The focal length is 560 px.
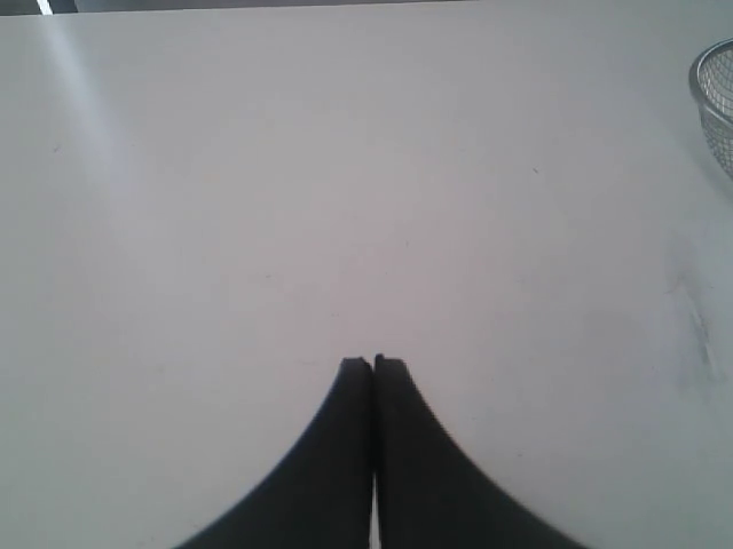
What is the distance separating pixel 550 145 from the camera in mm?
421

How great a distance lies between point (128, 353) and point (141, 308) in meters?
0.031

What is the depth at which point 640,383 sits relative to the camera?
262mm

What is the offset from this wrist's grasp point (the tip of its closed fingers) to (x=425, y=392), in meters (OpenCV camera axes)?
(0.026, 0.034, 0.139)

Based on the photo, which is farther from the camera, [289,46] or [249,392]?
[289,46]

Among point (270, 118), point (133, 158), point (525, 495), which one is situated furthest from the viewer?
point (270, 118)

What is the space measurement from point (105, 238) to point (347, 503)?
320 mm

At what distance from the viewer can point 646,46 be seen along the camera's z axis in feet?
1.778

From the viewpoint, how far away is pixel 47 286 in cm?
31.3

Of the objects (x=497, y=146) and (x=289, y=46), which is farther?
(x=289, y=46)

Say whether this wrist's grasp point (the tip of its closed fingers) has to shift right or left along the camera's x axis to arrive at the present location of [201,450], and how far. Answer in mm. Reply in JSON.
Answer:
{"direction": "left", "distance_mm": 71}

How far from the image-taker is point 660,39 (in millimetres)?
553

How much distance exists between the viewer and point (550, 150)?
41.5cm

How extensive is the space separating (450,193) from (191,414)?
0.214 m

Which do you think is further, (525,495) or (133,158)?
(133,158)

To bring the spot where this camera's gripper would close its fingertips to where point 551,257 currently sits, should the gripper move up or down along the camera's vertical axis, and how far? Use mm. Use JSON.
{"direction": "up", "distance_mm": 27}

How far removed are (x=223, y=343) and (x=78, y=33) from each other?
0.472 meters

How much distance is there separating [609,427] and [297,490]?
214 millimetres

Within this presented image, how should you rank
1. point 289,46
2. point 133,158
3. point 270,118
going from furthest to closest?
point 289,46 > point 270,118 > point 133,158

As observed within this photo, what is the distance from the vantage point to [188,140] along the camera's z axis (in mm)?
431

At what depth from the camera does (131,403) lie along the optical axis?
256 mm

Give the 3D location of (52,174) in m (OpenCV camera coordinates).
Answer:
(-0.219, -0.052, 0.397)

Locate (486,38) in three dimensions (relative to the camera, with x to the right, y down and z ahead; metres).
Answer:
(0.119, -0.210, 0.563)

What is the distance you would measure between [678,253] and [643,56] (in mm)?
277

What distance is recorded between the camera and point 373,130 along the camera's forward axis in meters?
0.440

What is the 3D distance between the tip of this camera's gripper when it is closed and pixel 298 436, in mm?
136

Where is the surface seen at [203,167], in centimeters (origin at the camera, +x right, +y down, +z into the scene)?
(-11.6, -5.8, 40.3)
